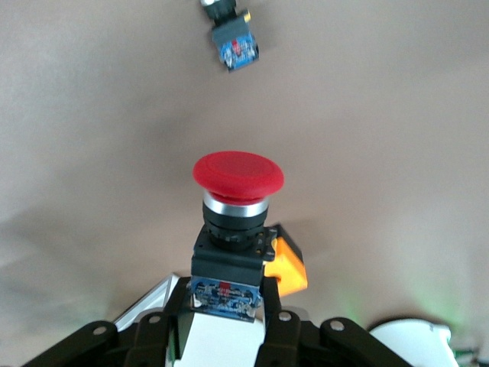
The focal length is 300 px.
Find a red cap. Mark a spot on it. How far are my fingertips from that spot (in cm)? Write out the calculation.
Where the fingertips would meet: at (226, 292), depth ≈ 16.4 cm
Red cap: at (237, 177), depth ≈ 12.2 cm
Forward = object depth - fingertip depth = 12.2 - 16.4 = -4.2 cm
Right of the fingertips ≈ 0.7 cm
Down from the fingertips ≈ -6.3 cm
Distance = sqrt(forward^2 + right^2 + down^2) = sqrt((-4.2)^2 + 0.7^2 + (-6.3)^2) = 7.6 cm
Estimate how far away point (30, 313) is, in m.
0.60
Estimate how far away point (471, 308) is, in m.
0.57
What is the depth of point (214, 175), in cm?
12.4
